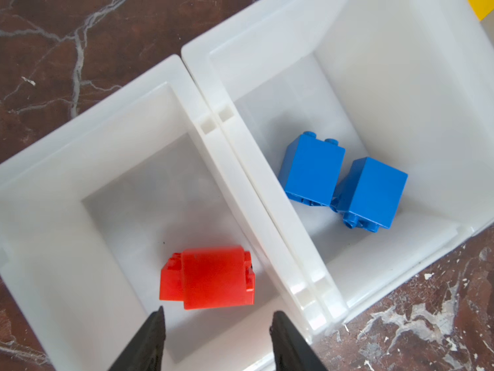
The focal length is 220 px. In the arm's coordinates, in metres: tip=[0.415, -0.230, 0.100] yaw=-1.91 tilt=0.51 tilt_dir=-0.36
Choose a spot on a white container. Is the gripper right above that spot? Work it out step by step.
White container: pixel (40, 212)
Going straight down, the gripper lands at: (215, 287)
Offset right in the picture ≈ -0.102 m
Offset up in the picture ≈ 0.045 m
Picture right, in the arm's axes = (cos(yaw), sin(yaw)) = (cos(-1.91), sin(-1.91)) = (-0.333, -0.943)
Picture up, in the arm's axes = (-sin(yaw), cos(yaw)) = (0.943, -0.333)
Move = offset right × picture right + offset up × picture up = -0.102 × (-0.333, -0.943) + 0.045 × (0.943, -0.333) = (0.076, 0.081) m
Target = tip + move = (0.415, -0.230) + (0.076, 0.081) = (0.491, -0.149) m
Distance to move = √(0.076² + 0.081²) = 0.111 m
Lined up (within 0.02 m)? 0.111 ≥ 0.02, so no
